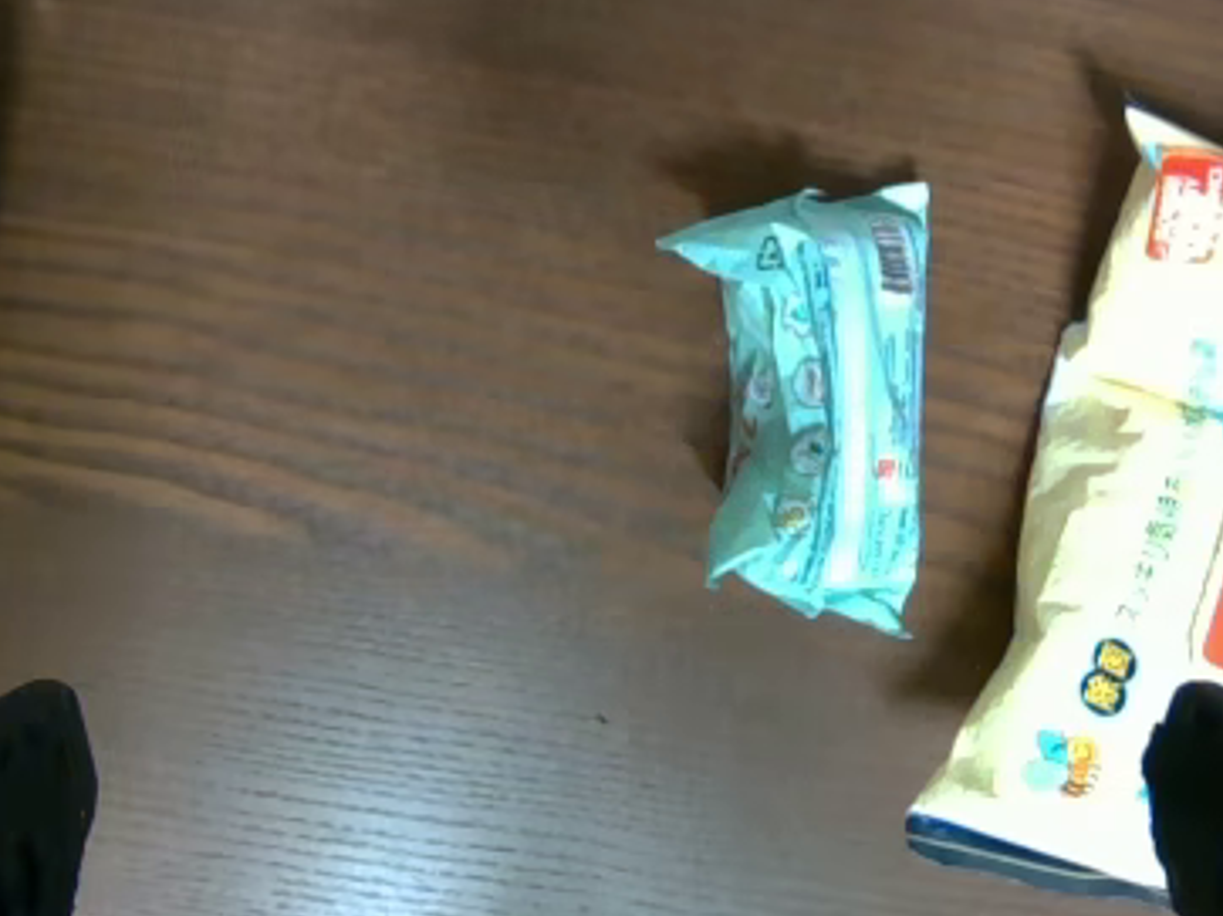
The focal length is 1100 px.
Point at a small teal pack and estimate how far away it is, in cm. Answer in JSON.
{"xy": [815, 258], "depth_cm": 28.1}
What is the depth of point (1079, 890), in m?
0.276
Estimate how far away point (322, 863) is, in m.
0.306
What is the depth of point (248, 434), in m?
0.312
